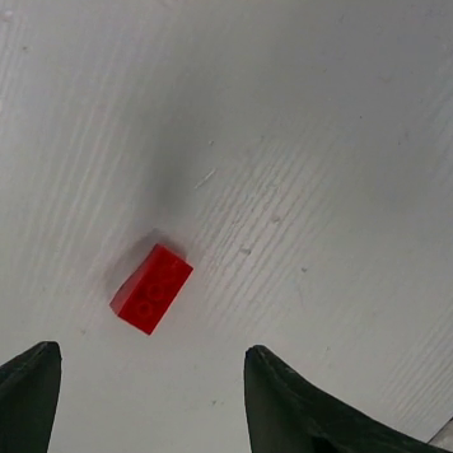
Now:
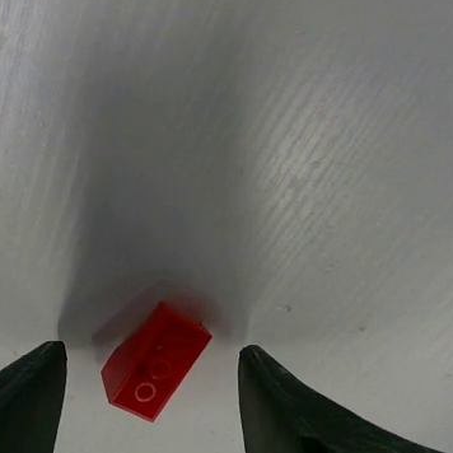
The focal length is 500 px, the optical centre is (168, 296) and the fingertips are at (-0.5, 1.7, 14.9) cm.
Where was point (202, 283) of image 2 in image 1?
[187, 230]
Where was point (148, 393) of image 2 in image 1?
[146, 311]
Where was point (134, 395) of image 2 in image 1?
[135, 311]
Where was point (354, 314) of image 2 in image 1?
[297, 258]
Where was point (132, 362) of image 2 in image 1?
[134, 286]
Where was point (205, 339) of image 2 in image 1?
[188, 270]
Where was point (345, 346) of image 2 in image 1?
[291, 282]
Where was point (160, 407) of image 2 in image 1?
[156, 322]
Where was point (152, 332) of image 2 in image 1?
[148, 266]
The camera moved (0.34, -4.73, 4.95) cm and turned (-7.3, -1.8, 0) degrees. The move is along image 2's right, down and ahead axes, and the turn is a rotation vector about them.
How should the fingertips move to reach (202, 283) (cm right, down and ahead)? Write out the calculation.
Match in image 1: (187, 230)
Lens distortion: small
Corrected for the turn = (187, 230) rotated by (7.3, 1.8, 0) degrees = (203, 164)
Disparity in y = 164 − 283 = -119 px
Pixels from centre = 164 − 296 = -132 px
Depth = (focal length × move down − pixels from centre × move ahead) ÷ disparity = (500 × (-4.73) − (-132) × 4.95) ÷ (-119) = (-2365 − (-653.4)) ÷ (-119) = -1711.6 ÷ (-119) = 14.4 cm
Right of the camera = (x − centre x) × depth ÷ focal length = (202 − 168) × 14.4 ÷ 500 = 1.0 cm
Down from the camera = (y − centre y) × depth ÷ focal length = (283 − 296) × 14.4 ÷ 500 = -0.4 cm
Offset = (right, down, depth) − fingertips = (1.0, -0.4, 14.4) − (-0.5, 1.7, 14.9) = (1.5, -2.1, -0.5) cm
Would the fingertips close on that exact spot? maybe
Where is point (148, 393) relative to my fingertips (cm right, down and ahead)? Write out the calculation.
Match in image 1: (146, 311)
Lens distortion: small
Corrected for the turn = (146, 311) rotated by (7.3, 1.8, 0) degrees = (162, 247)
Disparity in y = 247 − 393 = -146 px
Pixels from centre = 247 − 296 = -49 px
Depth = (focal length × move down − pixels from centre × move ahead) ÷ disparity = (500 × (-4.73) − (-49) × 4.95) ÷ (-146) = (-2365 − (-242.55)) ÷ (-146) = -2122.45 ÷ (-146) = 14.5 cm
Right of the camera = (x − centre x) × depth ÷ focal length = (148 − 168) × 14.5 ÷ 500 = -0.6 cm
Down from the camera = (y − centre y) × depth ÷ focal length = (393 − 296) × 14.5 ÷ 500 = 2.8 cm
Offset = (right, down, depth) − fingertips = (-0.6, 2.8, 14.5) − (-0.5, 1.7, 14.9) = (-0.1, 1.1, -0.4) cm
Would the fingertips close on that exact spot? yes
